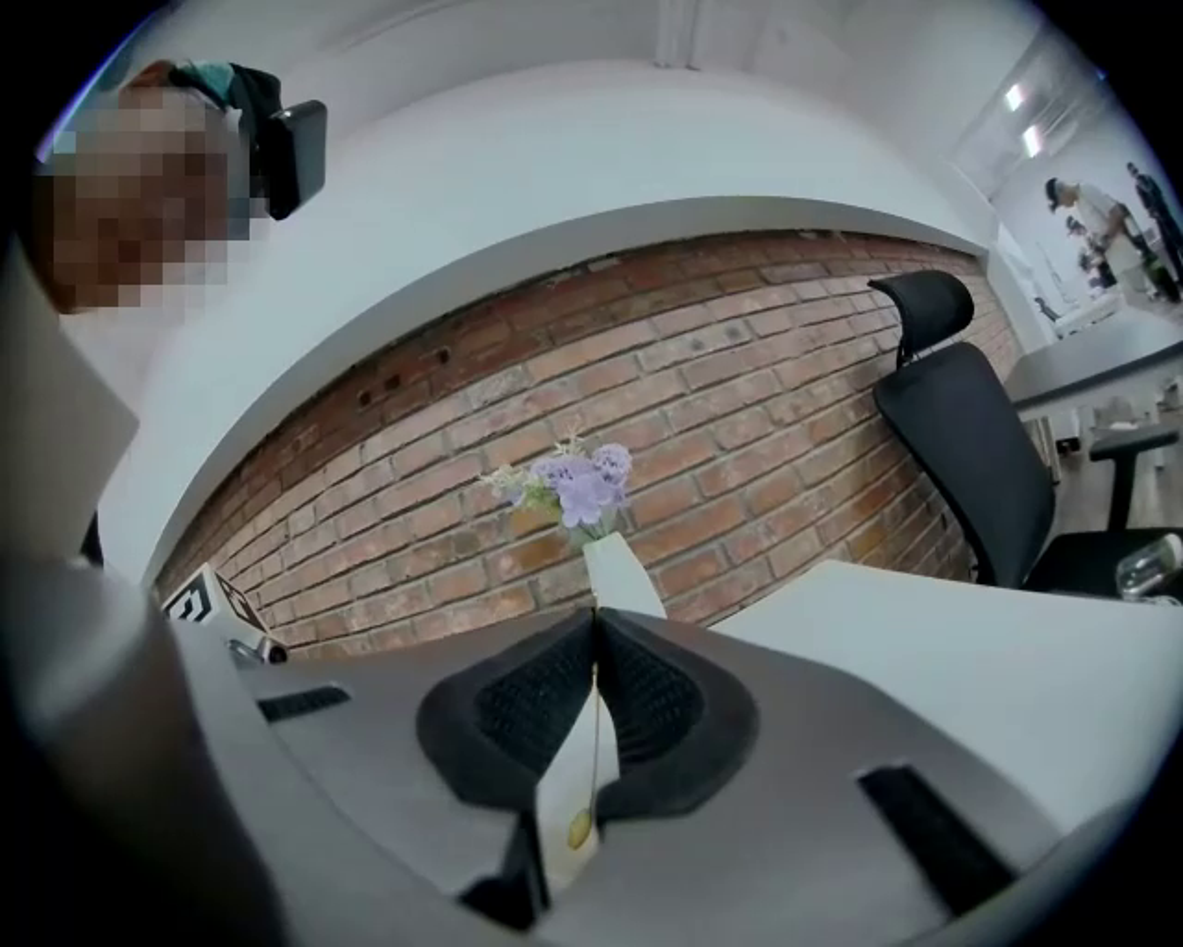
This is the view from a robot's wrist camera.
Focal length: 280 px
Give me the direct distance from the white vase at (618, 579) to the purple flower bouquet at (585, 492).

10.7 cm

